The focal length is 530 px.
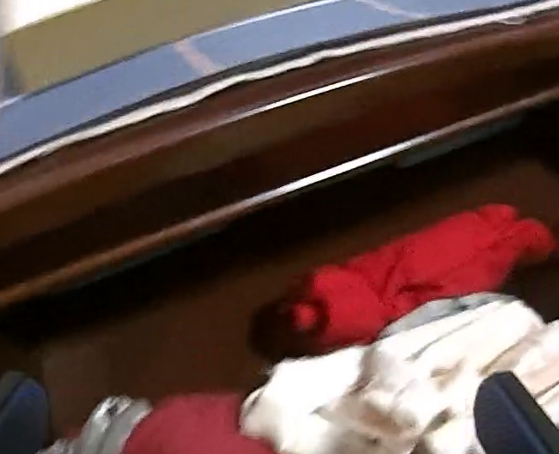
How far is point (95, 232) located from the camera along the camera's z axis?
0.168m

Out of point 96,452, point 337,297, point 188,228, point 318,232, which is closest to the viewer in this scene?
point 96,452

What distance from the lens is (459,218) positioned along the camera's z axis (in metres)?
0.267

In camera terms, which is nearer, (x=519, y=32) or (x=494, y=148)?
(x=519, y=32)

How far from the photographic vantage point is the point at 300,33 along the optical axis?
0.649 feet

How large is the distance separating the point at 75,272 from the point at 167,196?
0.045m

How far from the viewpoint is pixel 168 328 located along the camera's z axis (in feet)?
0.859

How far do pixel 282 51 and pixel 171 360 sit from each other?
153 mm

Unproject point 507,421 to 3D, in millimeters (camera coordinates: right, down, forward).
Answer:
(45, 38, 91)

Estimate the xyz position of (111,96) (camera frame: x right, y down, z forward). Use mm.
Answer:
(-61, -48, 180)

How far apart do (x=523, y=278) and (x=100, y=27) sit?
238 mm

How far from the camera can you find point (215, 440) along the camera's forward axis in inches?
5.95

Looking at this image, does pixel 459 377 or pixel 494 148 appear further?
pixel 494 148

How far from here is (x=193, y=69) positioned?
7.29 inches

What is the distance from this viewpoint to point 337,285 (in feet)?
0.765

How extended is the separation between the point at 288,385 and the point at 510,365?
74 millimetres

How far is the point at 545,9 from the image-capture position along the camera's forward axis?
202 millimetres

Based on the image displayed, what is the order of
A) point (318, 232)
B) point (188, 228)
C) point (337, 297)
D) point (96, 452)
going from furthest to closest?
point (318, 232), point (337, 297), point (188, 228), point (96, 452)

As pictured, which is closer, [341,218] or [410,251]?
[410,251]

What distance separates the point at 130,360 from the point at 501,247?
19.9 centimetres

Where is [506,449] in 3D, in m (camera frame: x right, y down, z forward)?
(0.045, 0.043, 0.090)

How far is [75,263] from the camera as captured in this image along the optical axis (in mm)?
175

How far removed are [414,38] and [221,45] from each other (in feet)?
0.250
